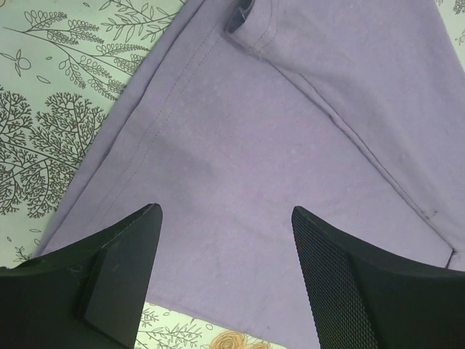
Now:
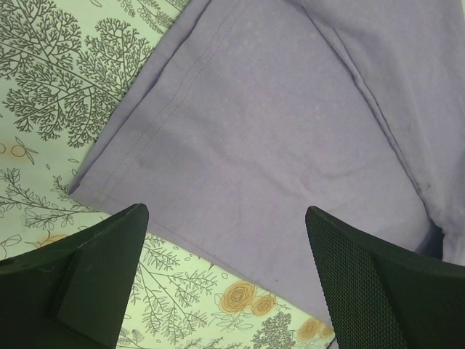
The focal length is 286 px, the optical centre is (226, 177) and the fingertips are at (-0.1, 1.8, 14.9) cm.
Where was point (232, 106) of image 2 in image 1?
[196, 163]
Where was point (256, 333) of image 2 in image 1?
out of view
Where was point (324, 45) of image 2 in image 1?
[292, 89]
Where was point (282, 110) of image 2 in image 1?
[253, 159]
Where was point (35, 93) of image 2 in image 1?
out of view
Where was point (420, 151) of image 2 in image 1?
[419, 181]
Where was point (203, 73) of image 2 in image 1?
[160, 135]
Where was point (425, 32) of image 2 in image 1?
[408, 60]
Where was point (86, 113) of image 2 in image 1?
[43, 184]
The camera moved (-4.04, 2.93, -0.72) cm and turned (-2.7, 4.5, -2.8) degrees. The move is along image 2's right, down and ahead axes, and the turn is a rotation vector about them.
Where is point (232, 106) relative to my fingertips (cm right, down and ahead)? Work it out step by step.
Same point in image 1: (196, 163)
Lens distortion: small
Without the rotation = (196, 163) rotated by (2.7, -4.5, 2.8) degrees = (174, 147)
Parallax in x = 174 - 232 = -58 px
Pixels from centre = 174 - 226 = -52 px
Depth = (focal length * move right - pixels from centre * move ahead) / parallax = (286 * (-4.04) - (-52) * (-0.72)) / (-58) = (-1155.44 - 37.44) / (-58) = -1192.88 / (-58) = 20.6 cm
Right of the camera = (x - centre x) * depth / focal length = (232 - 226) * 20.6 / 286 = 0.4 cm
Down from the camera = (y - centre y) * depth / focal length = (106 - 177) * 20.6 / 286 = -5.1 cm
Offset = (right, down, depth) - fingertips = (0.4, -5.1, 20.6) - (-0.1, 1.8, 14.9) = (0.5, -6.9, 5.7) cm
Between the fingers? no
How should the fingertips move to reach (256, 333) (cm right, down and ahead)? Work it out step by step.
Same point in image 1: out of view, so can't triangulate
Depth by eye: about 31.9 cm
Right of the camera: about 3.4 cm
Down from the camera: about 17.6 cm
Offset = (right, down, depth) - fingertips = (3.4, 17.6, 31.9) - (-0.1, 1.8, 14.9) = (3.5, 15.8, 17.0) cm
Between the fingers? no
